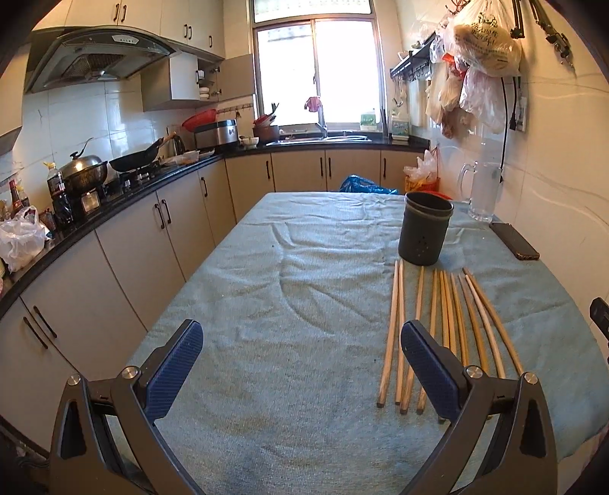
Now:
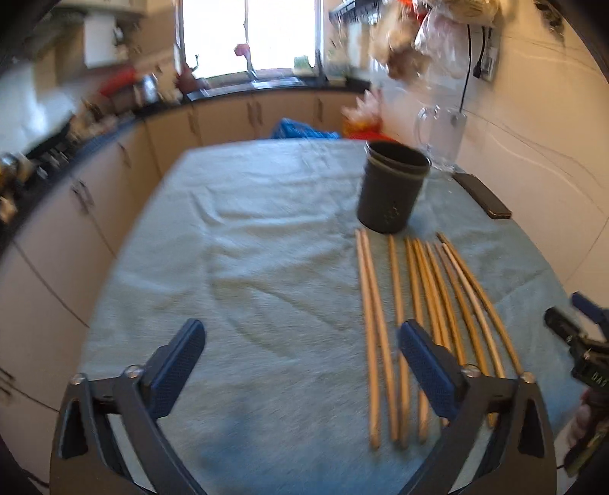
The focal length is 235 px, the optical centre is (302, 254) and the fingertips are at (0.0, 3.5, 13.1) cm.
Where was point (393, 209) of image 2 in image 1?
[423, 243]
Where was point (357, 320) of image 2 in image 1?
[385, 317]
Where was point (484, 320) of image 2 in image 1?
[492, 333]
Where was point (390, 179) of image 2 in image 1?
[421, 221]
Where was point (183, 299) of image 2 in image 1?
[258, 289]
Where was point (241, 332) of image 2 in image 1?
[298, 313]
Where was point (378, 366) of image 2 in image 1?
[394, 349]
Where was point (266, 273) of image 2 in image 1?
[323, 281]
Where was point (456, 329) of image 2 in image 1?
[463, 337]
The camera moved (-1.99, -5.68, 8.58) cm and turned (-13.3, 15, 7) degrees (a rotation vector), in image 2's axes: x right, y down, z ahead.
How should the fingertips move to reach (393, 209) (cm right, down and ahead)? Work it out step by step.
In image 1: (423, 243)
Lens distortion: too large to triangulate
Depth ≈ 26.3 cm
Right of the camera ≈ 10.8 cm
Down from the camera ≈ -5.4 cm
Offset = (right, down, depth) - fingertips = (10.8, -5.4, 26.3) - (0.0, 3.5, 13.1) = (10.8, -8.9, 13.2) cm
Would the fingertips close on that exact spot? no
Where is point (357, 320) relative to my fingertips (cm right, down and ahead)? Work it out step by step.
In image 1: (385, 317)
Lens distortion: small
Without the rotation = (385, 317) rotated by (13.3, -15, -7) degrees = (322, 253)
Disparity in y = 253 - 320 = -67 px
Pixels from centre = 253 - 254 = -1 px
Depth = (focal length · move down - pixels from centre · move ahead) / disparity = (235 · (-5.68) - (-1) · 8.58) / (-67) = (-1334.8 - (-8.58)) / (-67) = -1326.22 / (-67) = 19.8 cm
Right of the camera ≈ 4.8 cm
Down from the camera ≈ 5.8 cm
Offset = (right, down, depth) - fingertips = (4.8, 5.8, 19.8) - (0.0, 3.5, 13.1) = (4.8, 2.3, 6.7) cm
Would the fingertips close on that exact spot? no
